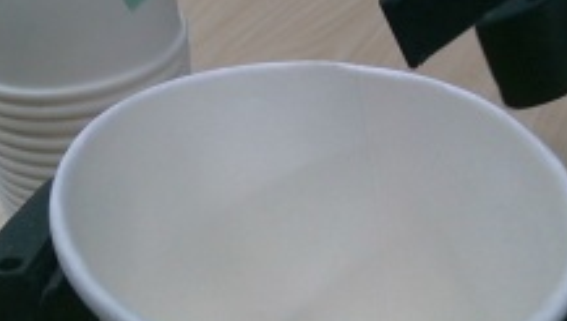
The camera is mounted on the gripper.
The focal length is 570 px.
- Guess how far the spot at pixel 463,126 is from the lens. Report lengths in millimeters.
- I'd say 89 mm.
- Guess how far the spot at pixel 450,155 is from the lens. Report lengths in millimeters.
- I'd say 90 mm.
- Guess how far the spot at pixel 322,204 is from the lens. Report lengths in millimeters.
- I'd say 100 mm.
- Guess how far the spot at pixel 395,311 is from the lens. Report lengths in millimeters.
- I'd say 99 mm.
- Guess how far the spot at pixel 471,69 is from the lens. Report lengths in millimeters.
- I'd say 366 mm.
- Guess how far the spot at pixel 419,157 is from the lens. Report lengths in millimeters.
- I'd say 93 mm.
